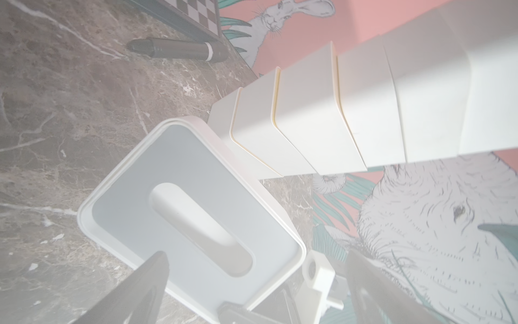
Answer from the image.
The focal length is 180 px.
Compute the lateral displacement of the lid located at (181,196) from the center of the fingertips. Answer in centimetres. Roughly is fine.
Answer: Probably 6 cm left.
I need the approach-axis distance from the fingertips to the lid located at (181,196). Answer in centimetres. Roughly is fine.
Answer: About 7 cm along the axis.
